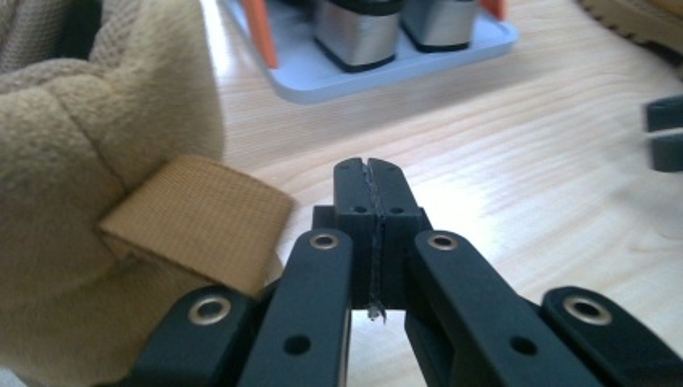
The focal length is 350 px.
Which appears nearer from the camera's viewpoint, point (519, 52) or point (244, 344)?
point (244, 344)

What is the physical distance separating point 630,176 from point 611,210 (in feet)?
0.14

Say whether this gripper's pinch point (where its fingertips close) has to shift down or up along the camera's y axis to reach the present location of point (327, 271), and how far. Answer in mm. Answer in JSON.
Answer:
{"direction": "down", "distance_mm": 20}

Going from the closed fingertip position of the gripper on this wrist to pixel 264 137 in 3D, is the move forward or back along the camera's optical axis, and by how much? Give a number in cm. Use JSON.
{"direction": "forward", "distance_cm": 12.1}

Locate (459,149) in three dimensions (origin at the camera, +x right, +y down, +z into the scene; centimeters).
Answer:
(8.3, -3.1, 24.5)

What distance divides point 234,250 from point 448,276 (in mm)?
43

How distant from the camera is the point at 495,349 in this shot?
0.05m

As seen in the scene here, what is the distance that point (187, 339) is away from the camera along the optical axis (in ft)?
0.18

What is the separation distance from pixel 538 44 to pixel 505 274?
26.4 cm

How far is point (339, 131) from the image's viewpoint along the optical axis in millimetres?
240

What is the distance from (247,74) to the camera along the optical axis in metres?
0.26

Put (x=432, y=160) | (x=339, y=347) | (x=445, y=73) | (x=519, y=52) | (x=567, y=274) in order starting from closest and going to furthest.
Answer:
(x=339, y=347) < (x=567, y=274) < (x=432, y=160) < (x=445, y=73) < (x=519, y=52)

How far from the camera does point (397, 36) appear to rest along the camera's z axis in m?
0.26

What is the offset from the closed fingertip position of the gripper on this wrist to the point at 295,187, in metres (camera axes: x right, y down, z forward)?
(-0.032, 0.001, 0.101)

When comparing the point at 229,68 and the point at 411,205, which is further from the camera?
the point at 229,68

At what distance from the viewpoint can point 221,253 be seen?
0.07 m

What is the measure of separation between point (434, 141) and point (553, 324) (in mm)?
199

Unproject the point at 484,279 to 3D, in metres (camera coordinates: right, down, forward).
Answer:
(0.026, 0.016, 0.064)

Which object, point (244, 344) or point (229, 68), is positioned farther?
point (229, 68)

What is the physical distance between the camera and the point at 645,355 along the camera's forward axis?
50mm

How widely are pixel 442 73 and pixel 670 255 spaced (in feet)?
0.66

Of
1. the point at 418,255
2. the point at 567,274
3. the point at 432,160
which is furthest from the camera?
the point at 432,160

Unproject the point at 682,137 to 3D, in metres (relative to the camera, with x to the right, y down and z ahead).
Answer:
(0.207, -0.034, 0.211)

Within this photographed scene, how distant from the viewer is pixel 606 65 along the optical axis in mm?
336

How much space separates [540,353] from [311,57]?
261mm

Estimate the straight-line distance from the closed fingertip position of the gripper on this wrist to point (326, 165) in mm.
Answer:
116

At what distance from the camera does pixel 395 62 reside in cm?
27.7
